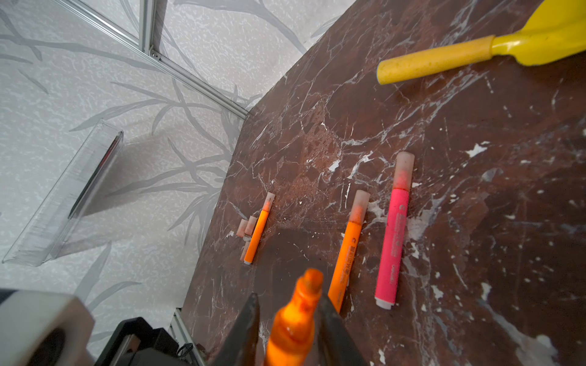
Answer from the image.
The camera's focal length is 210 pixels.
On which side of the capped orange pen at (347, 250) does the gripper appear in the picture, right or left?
Left
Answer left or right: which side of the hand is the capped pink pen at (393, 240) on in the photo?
Right
